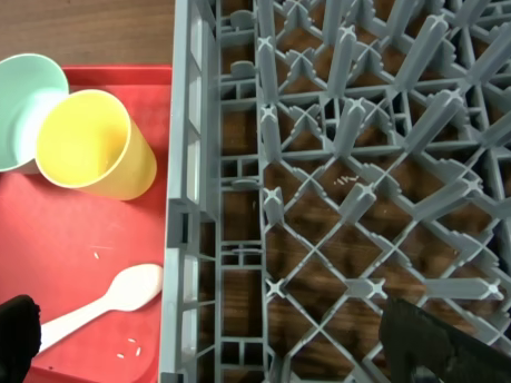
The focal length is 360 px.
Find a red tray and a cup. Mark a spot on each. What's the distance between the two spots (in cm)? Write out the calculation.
Red tray: pixel (13, 248), depth ≈ 34.7 cm
Cup: pixel (95, 154), depth ≈ 31.6 cm
Difference in the image plane ≈ 12.6 cm
Depth difference = 34.7 - 31.6 = 3.1 cm
Straight-line distance = √(difference in the image plane² + depth difference²) = √(12.6² + 3.1²) = 13.0 cm
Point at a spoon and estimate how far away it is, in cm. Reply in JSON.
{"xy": [137, 284], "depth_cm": 30.2}
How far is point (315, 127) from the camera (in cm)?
29.1
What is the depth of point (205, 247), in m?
0.283
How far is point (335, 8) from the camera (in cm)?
27.6
